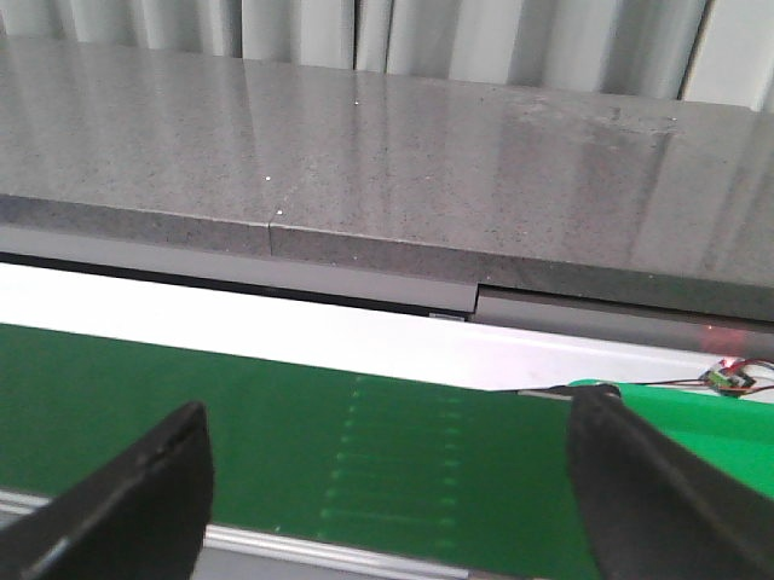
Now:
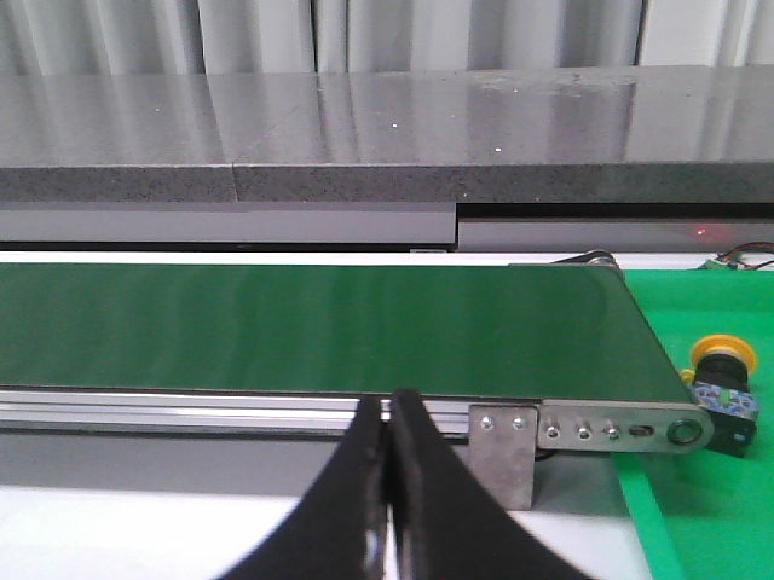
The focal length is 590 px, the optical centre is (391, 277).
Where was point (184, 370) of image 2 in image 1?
[219, 499]
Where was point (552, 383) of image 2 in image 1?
[545, 562]
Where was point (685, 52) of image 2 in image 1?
[731, 93]
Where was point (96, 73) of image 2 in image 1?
[133, 48]
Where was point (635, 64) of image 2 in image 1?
[679, 97]
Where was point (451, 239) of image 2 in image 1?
[470, 309]
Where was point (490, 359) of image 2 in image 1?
[493, 522]
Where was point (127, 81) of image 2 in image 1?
[165, 66]
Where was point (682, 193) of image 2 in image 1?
[698, 303]
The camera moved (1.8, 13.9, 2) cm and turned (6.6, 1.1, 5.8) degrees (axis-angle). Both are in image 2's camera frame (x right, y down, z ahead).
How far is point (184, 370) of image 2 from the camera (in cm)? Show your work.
Match in image 1: (219, 499)
Lens distortion: small
With the camera's turn undone = (219, 499) rotated by (-6.6, -1.1, -5.8) degrees = (225, 600)
Disparity in y = 600 - 370 = 230 px
Pixels from centre = 600 - 277 = 323 px
Depth = (focal length * move down - pixels from centre * move ahead) / disparity = (590 * 13.9 - 323 * 2) / 230 = (8201 - 646) / 230 = 7555 / 230 = 32.8 cm
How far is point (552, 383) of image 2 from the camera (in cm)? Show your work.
Match in image 1: (545, 562)
Lens distortion: small
With the camera's turn undone = (545, 562) rotated by (-6.6, -1.1, -5.8) degrees = (576, 631)
Disparity in y = 631 - 383 = 248 px
Pixels from centre = 631 - 277 = 354 px
Depth = (focal length * move down - pixels from centre * move ahead) / disparity = (590 * 13.9 - 354 * 2) / 248 = (8201 - 708) / 248 = 7493 / 248 = 30.2 cm
